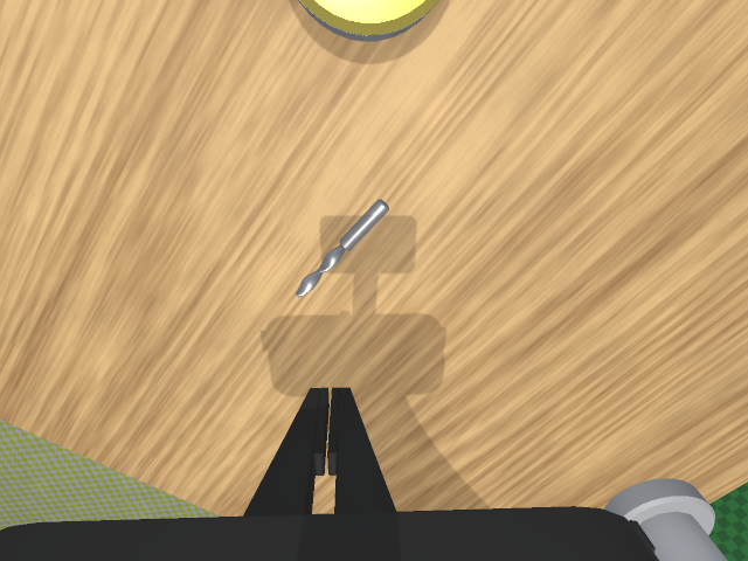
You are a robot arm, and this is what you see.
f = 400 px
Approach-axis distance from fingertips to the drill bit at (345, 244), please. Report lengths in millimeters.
141

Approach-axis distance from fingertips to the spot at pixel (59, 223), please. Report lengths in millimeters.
153

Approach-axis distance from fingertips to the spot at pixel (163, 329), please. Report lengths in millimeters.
154

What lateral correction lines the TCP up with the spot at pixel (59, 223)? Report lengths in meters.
0.175 to the left

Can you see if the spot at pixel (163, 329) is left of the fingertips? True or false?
true

